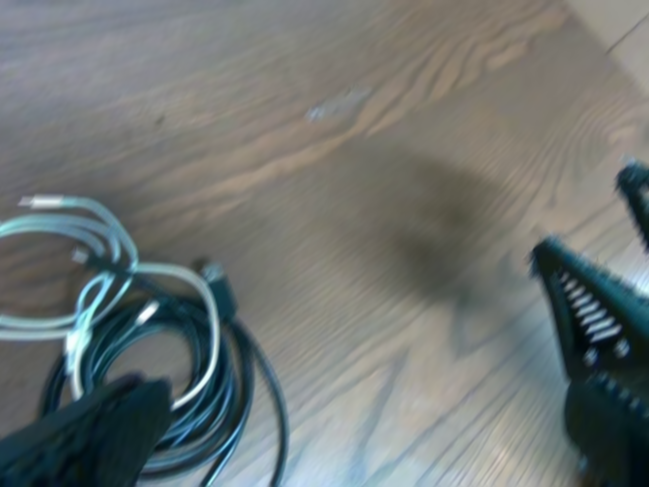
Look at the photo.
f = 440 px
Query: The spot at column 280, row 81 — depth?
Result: Approximately 43.4cm.
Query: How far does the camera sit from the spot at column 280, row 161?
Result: Estimated at 39.9cm.
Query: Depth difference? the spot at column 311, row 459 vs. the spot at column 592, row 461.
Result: The gap is 23.1cm.
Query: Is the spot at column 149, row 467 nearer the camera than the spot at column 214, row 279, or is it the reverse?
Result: The spot at column 149, row 467, by the look of it.
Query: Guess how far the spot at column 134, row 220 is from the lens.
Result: 34.3cm.
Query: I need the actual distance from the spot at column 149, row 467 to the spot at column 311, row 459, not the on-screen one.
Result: 25.1cm
